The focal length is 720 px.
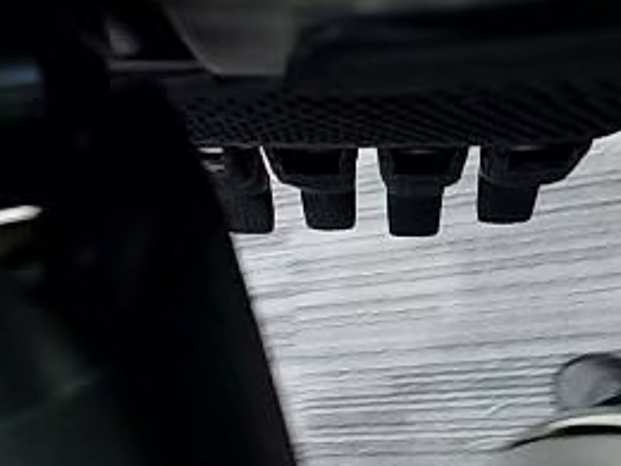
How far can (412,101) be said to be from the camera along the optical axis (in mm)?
76

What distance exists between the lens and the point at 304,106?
0.254ft

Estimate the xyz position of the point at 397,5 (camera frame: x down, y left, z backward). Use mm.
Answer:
(-19, -8, -64)

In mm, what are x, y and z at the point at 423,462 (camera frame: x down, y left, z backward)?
(210, -104, -630)

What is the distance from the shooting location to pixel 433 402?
25.16 inches

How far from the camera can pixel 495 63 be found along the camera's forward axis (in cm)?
6.9

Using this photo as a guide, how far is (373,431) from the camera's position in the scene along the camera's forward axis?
0.659m

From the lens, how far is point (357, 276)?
705 millimetres

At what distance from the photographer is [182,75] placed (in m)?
0.070

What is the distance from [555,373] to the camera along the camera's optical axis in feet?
1.966

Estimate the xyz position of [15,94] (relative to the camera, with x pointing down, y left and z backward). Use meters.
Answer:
(-0.010, 0.021, -0.058)

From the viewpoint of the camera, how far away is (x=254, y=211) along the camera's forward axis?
142 mm
